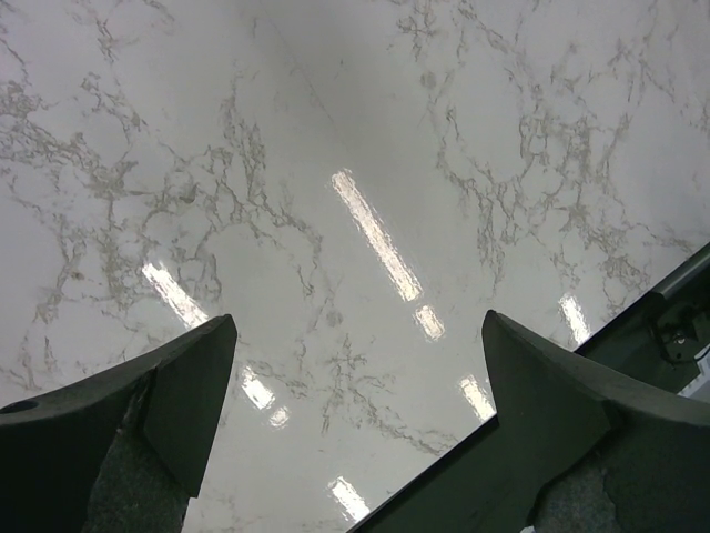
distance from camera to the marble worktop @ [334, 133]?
31.4 centimetres.
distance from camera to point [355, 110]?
31.5 centimetres.
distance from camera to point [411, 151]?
33.2 centimetres.
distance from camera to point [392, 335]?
35.4 centimetres.
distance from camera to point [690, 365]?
45.4 centimetres.
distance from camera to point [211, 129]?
29.0 centimetres.
